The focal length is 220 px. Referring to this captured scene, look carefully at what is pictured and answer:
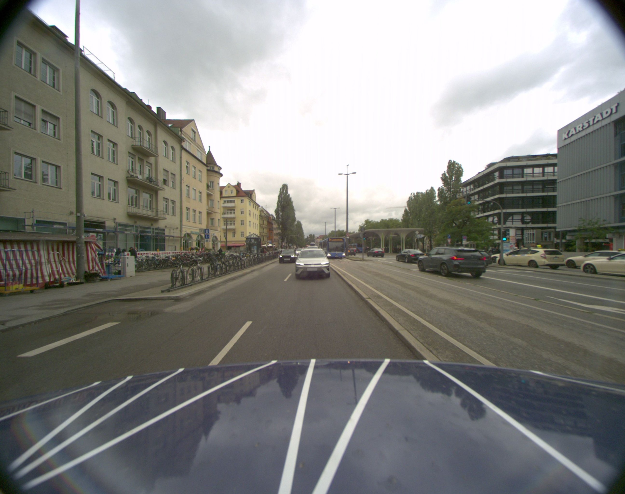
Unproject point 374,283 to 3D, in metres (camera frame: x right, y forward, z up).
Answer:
(2.60, 9.45, -1.47)

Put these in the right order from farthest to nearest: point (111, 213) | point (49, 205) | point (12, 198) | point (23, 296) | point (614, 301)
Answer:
point (111, 213) → point (49, 205) → point (12, 198) → point (23, 296) → point (614, 301)

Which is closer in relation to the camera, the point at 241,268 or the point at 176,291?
the point at 176,291

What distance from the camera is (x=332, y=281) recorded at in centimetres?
1092

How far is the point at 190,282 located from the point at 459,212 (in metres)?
36.5

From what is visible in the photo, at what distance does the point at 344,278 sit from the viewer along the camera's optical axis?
36.8ft

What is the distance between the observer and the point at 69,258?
975 centimetres

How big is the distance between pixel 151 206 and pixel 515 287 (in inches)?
1410

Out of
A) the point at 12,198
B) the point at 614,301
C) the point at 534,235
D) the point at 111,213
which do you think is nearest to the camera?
the point at 614,301

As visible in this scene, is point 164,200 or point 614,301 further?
point 164,200

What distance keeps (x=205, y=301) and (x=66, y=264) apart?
7658 mm

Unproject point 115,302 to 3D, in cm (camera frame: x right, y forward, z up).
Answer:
(-640, 707, -172)

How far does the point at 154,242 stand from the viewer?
27.8m

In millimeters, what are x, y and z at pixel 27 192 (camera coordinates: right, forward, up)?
(-20294, 15579, 4029)

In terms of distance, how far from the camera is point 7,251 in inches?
308

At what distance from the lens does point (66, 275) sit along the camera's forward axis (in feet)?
31.1

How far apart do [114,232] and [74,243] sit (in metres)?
14.5

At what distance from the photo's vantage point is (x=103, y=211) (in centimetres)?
2128

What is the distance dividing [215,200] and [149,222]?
1928 centimetres

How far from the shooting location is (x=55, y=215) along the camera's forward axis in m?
16.3

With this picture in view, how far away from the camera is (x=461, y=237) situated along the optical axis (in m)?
32.9

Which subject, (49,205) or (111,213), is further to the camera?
(111,213)

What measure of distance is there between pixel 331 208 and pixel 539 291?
65158 millimetres
